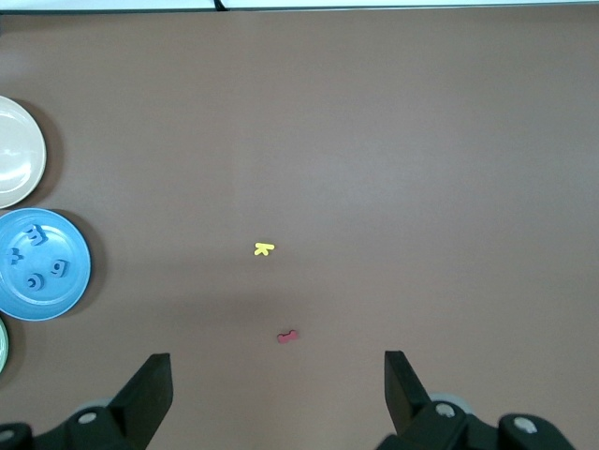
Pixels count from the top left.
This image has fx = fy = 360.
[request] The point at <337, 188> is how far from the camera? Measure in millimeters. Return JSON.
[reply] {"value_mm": 646}
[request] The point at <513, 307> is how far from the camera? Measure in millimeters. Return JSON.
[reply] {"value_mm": 654}
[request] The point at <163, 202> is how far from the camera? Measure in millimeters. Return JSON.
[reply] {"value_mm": 649}
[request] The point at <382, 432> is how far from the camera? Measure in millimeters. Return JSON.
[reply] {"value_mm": 668}
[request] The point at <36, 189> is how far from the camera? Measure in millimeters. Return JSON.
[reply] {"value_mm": 649}
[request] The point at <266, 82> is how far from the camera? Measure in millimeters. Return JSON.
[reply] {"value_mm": 638}
